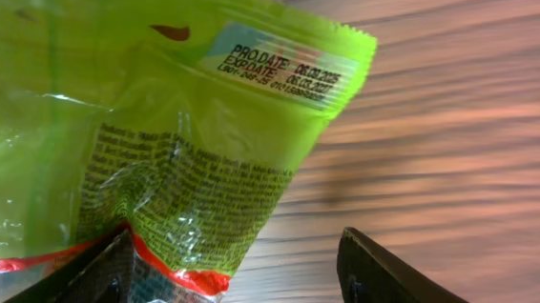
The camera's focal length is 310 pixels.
To keep away from the packet at (140, 93), should the gripper head left or head right? Answer in JSON.
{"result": "right"}

Which is it in the photo: is the small printed label at (263, 60) to the left or to the right of the packet at (140, 93)? Answer in JSON.
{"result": "right"}

